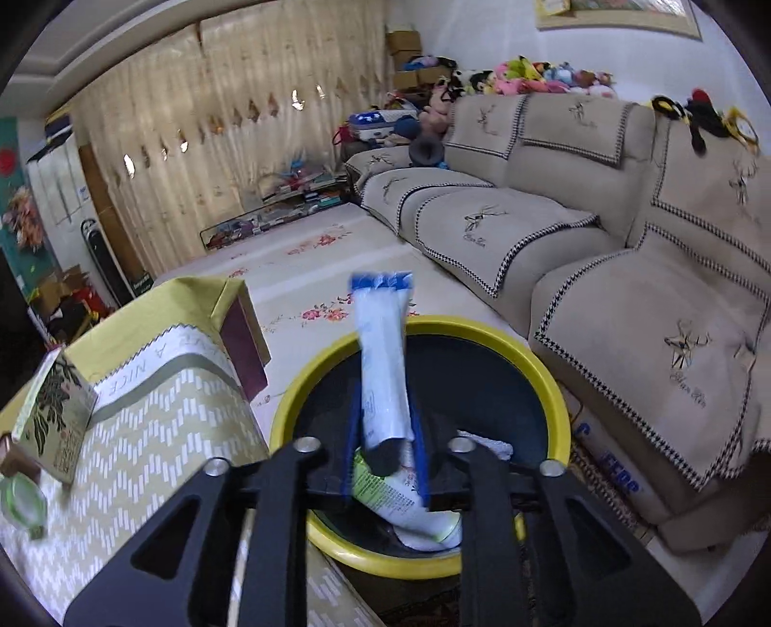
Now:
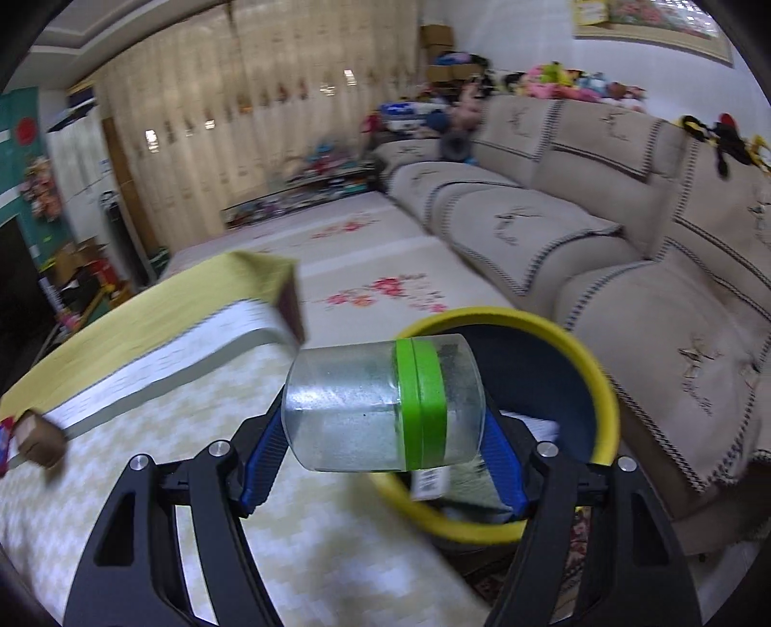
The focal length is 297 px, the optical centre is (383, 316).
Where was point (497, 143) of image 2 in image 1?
[466, 144]
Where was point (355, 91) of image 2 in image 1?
[326, 104]
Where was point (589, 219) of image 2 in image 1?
[562, 212]
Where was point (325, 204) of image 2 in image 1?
[301, 219]
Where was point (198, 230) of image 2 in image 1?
[178, 253]
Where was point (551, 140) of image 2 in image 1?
[521, 136]
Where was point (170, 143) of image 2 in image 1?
[147, 167]
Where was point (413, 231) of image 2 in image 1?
[387, 240]
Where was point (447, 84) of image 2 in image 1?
[416, 89]
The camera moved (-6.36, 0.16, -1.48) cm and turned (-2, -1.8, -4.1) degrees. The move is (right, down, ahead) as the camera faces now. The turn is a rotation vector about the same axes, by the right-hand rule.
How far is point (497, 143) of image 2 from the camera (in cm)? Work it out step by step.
Match in image 1: (466, 144)
Lens distortion: too large to triangulate
Depth by eye ≈ 149.4 cm
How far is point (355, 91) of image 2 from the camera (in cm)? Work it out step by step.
Match in image 1: (326, 104)
Lens distortion: too large to triangulate
Depth by eye ≈ 204.1 cm
